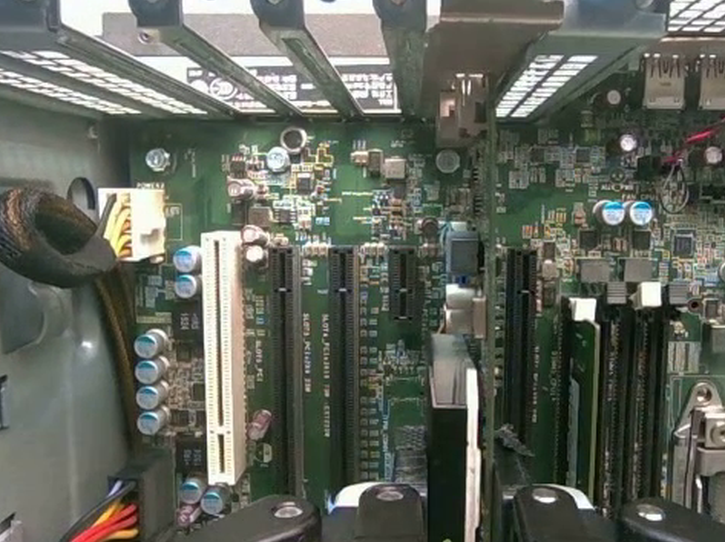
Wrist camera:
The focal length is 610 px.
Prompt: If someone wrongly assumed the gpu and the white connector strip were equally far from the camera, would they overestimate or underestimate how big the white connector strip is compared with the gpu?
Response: Underestimate.

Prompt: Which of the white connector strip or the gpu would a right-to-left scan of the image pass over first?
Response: The gpu.

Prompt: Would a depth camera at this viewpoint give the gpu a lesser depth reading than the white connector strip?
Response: Yes.

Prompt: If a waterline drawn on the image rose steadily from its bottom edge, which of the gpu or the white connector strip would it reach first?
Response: The gpu.

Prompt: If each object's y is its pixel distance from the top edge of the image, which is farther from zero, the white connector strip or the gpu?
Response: The gpu.

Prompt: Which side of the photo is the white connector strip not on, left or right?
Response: Right.

